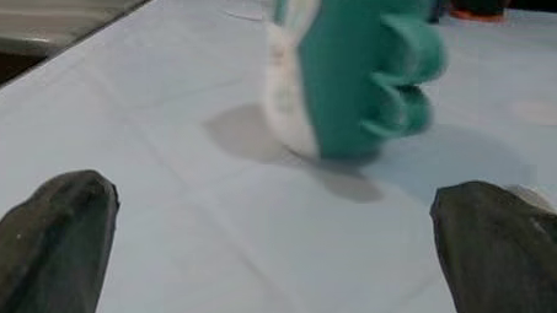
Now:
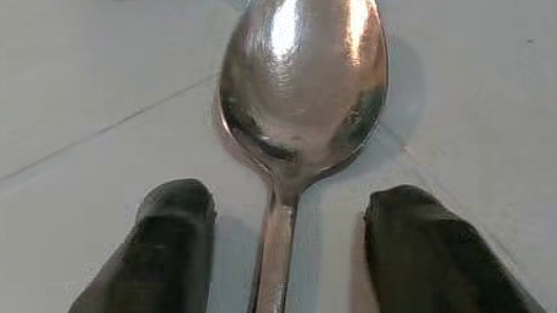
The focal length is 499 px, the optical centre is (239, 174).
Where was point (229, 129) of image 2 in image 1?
hidden
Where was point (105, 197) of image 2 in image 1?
out of view
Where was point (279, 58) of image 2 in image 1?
hidden
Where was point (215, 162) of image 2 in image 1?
out of view
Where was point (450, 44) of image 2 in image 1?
out of view
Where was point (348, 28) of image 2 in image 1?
out of view
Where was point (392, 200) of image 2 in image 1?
on the gripper
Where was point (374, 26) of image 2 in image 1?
out of view
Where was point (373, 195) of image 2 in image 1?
on the gripper
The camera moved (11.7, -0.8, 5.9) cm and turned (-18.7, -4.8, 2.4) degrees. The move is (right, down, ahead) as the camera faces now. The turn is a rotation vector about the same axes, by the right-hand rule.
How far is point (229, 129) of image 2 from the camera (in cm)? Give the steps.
Match in image 1: hidden, so can't triangulate
Depth ≈ 12.4 cm
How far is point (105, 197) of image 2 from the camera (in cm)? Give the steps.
Match in image 1: out of view, so can't triangulate
Depth ≈ 11.4 cm
